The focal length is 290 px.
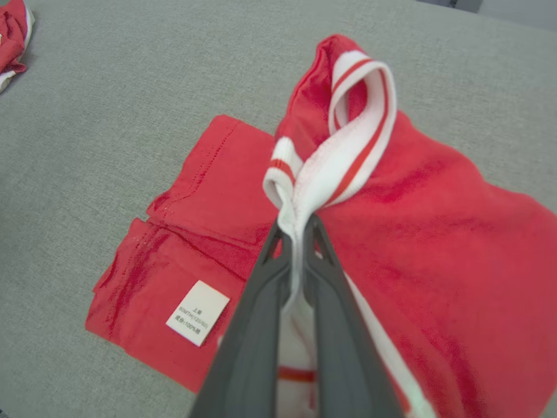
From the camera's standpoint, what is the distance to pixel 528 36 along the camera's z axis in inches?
9.00

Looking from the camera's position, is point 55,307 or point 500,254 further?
point 55,307

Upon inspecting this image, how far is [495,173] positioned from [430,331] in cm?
11.6

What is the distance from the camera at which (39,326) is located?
0.214 metres

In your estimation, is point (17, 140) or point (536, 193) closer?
point (536, 193)

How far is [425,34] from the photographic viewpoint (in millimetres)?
244

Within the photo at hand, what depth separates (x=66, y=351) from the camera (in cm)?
20.3

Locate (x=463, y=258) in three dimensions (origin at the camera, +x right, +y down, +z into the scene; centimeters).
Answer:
(10.6, 2.8, 15.5)

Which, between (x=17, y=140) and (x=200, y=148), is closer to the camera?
(x=200, y=148)

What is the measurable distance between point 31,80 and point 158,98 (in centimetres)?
17.3

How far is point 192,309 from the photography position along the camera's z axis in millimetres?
180

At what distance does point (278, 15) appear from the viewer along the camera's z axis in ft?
0.943

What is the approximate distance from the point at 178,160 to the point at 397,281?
18.2 cm

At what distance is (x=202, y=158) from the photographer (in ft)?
0.697

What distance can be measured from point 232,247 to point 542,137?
0.231 m

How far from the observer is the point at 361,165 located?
0.356 ft

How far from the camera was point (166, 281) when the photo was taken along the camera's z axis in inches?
7.49

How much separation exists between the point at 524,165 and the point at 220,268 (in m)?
0.216

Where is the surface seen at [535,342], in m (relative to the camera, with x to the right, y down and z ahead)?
(0.137, 0.072, 0.137)

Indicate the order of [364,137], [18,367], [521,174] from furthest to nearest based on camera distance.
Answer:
[18,367]
[521,174]
[364,137]

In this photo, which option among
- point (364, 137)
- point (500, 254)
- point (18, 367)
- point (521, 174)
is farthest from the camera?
point (18, 367)

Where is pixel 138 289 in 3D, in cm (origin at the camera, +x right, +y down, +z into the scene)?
(-9.1, 5.3, 19.2)

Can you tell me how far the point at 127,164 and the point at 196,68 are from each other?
10.9 cm
